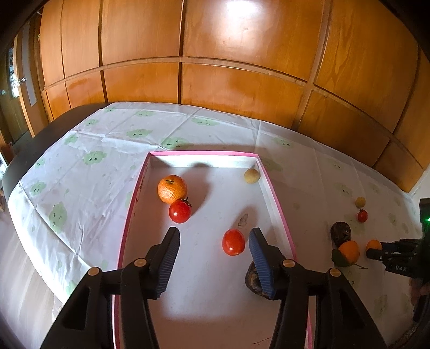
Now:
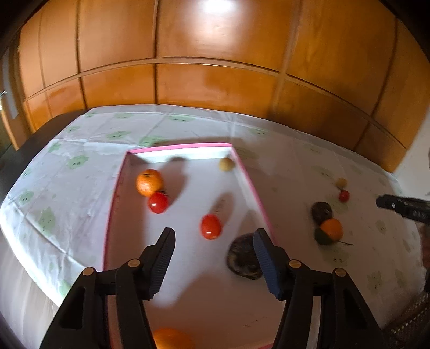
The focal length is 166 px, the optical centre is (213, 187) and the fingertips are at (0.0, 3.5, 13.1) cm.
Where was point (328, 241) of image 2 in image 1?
[345, 264]
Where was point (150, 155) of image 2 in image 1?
[172, 159]
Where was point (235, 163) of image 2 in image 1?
[260, 175]
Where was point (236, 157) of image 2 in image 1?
[261, 169]
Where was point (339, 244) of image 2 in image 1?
[354, 267]
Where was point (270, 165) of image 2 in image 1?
[294, 179]
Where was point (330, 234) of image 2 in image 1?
[347, 256]
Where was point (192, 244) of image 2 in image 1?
[212, 259]
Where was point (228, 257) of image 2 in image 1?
[248, 275]
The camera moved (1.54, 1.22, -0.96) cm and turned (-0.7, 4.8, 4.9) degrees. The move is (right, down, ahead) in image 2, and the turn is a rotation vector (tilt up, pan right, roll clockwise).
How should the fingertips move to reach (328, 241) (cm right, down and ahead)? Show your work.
Match in image 1: (345, 264)
Lens distortion: too large to triangulate
Depth by eye ≈ 18.6 cm
Right of the camera ≈ 16.5 cm
Down from the camera ≈ 7.8 cm
Offset = (right, down, depth) - fingertips = (16.5, 7.8, 18.6) - (0.0, 3.5, 13.1) = (16.5, 4.3, 5.5) cm
Between the fingers? no
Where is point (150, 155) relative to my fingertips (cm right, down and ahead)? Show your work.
Match in image 1: (172, 159)
Lens distortion: small
Without the rotation = (172, 159) rotated by (0.7, -4.8, -4.9) degrees = (154, 160)
Disparity in y = 160 - 155 = 5 px, too small to triangulate
Depth by eye ≈ 26.4 cm
Right of the camera ≈ -10.8 cm
Down from the camera ≈ -5.5 cm
Offset = (right, down, depth) - fingertips = (-10.8, -5.5, 26.4) - (0.0, 3.5, 13.1) = (-10.8, -9.0, 13.3) cm
Between the fingers? no
